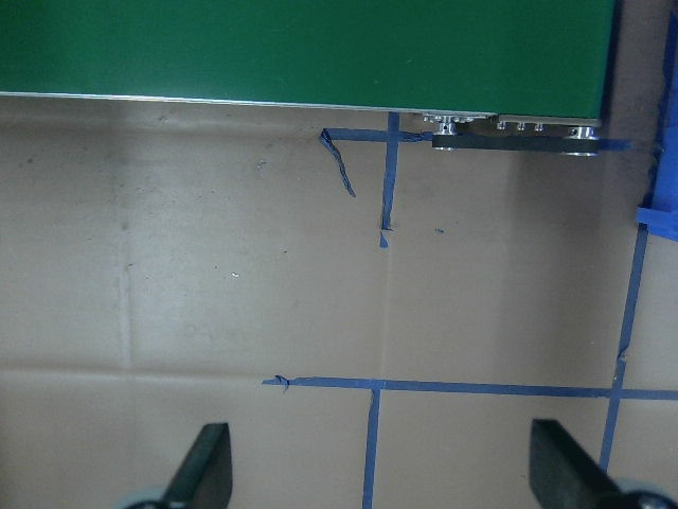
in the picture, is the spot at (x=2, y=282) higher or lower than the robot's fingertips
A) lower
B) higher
B
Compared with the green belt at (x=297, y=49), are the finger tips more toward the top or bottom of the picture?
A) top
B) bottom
B
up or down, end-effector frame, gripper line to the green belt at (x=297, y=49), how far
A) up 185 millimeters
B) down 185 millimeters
A
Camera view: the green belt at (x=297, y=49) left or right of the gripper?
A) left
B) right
A
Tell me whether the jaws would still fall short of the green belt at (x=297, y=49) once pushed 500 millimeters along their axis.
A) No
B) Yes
A
